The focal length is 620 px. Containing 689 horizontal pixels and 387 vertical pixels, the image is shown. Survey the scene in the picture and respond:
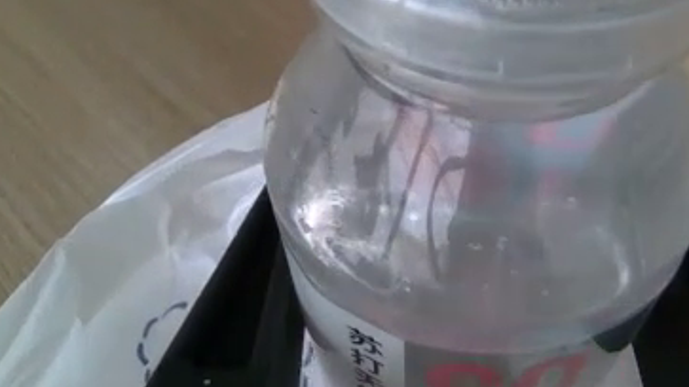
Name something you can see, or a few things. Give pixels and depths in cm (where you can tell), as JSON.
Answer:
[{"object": "bottle", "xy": [498, 213]}, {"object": "bag", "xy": [46, 344], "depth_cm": 17.7}]

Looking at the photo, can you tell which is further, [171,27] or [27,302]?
[171,27]

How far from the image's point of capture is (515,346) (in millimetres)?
72

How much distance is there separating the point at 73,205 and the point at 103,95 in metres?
0.067

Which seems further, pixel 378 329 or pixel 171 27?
pixel 171 27

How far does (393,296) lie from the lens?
0.073 meters

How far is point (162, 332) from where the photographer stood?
0.191 metres

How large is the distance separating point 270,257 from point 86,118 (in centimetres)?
24.3

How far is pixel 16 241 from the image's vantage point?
0.267 meters

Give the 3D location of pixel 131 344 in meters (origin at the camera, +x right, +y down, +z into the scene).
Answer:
(-0.062, 0.045, 0.188)

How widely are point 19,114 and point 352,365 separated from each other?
0.921ft

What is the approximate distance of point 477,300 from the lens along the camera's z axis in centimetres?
7.1

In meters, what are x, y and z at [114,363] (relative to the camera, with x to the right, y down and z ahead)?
(-0.067, 0.050, 0.186)

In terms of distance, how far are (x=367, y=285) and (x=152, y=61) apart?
28.5 cm

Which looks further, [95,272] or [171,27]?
[171,27]

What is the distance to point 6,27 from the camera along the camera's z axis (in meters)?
0.356

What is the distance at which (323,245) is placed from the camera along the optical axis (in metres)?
0.076

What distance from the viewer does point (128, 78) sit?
12.73 inches
